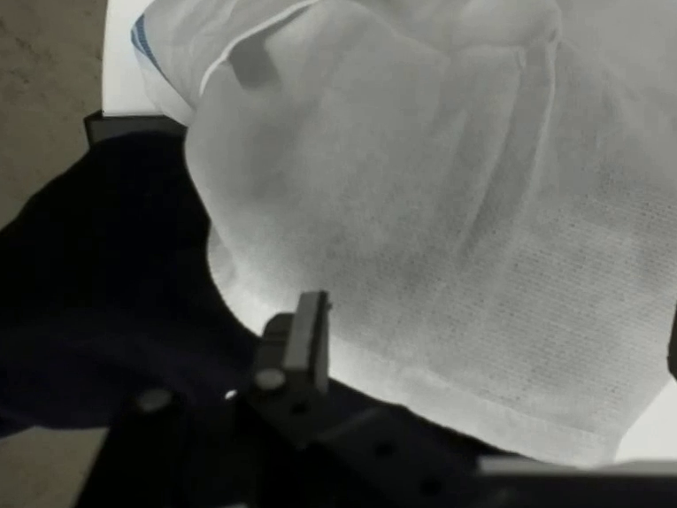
> From the camera, how far is pixel 554,5?
Approximately 23.3 cm.
> Camera-to-pixel 541,317 range?
Approximately 18.0 cm.
> How far is pixel 554,5 located from pixel 442,71?
Approximately 5.3 cm.
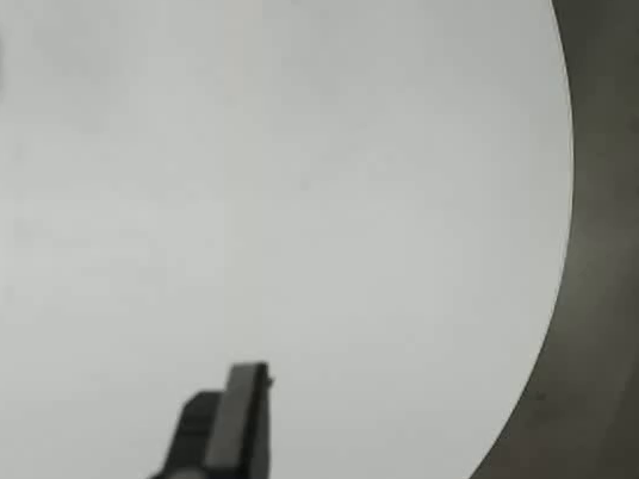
> From the camera, how far is pixel 153,20?
Approximately 51.9 cm.
> Camera-to-pixel 622,443 range?
Approximately 168.4 cm.
> How far is pixel 556,97 located from pixel 347,205?
Approximately 14.7 cm.
